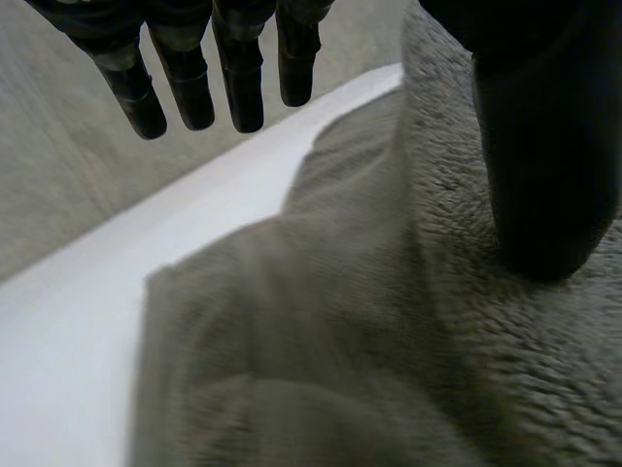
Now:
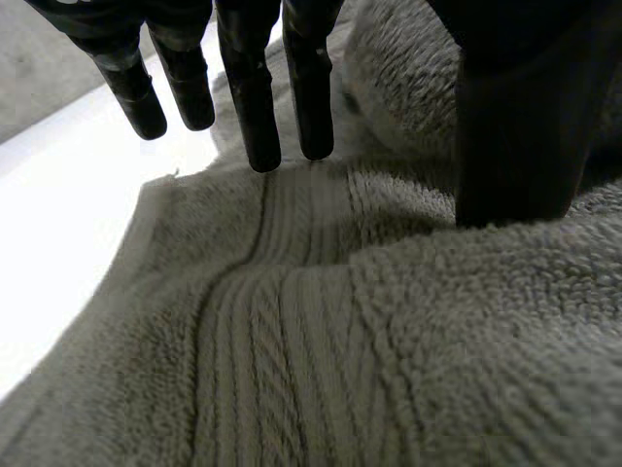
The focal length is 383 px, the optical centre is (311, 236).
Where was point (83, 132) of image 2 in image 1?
[245, 174]
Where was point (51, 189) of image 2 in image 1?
[214, 228]
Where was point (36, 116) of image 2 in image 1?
[208, 156]
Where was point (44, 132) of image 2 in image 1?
[212, 172]
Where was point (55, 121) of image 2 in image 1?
[223, 161]
